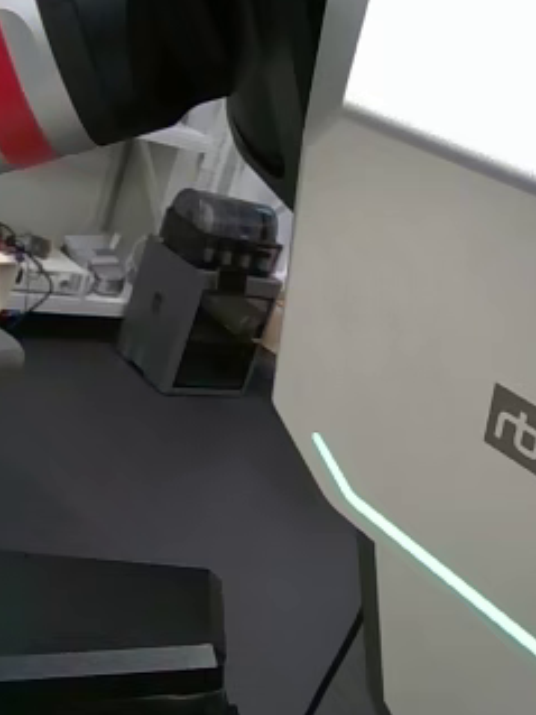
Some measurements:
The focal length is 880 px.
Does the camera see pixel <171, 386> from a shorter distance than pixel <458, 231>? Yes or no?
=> no
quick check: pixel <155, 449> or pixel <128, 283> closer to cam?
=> pixel <155, 449>
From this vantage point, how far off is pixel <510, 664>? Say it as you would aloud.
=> twenty-three centimetres
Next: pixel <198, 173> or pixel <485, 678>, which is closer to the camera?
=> pixel <485, 678>
